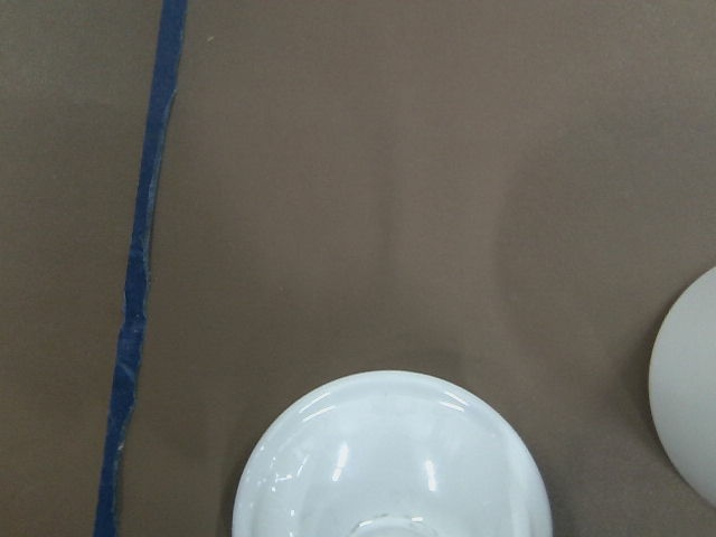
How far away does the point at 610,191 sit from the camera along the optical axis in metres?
0.187

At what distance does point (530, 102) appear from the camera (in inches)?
7.45

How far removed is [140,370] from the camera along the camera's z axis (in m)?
0.191

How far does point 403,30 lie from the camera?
0.192m

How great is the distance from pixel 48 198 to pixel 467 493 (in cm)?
18.2

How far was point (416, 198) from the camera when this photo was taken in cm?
19.0

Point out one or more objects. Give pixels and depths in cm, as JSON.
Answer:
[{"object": "lid", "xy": [392, 458], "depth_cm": 16.6}]

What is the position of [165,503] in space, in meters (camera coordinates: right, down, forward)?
(-0.071, 0.085, 0.189)

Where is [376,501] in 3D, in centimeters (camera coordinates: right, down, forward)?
(0.6, 7.3, 16.5)

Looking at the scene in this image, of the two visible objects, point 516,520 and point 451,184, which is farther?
point 451,184

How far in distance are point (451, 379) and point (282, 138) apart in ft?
0.353

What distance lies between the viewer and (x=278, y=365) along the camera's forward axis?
18.9 cm

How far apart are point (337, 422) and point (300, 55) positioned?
132mm

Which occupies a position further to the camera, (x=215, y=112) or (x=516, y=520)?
(x=215, y=112)

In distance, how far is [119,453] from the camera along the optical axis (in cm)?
19.1

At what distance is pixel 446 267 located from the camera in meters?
0.188

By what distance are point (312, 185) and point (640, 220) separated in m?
0.119
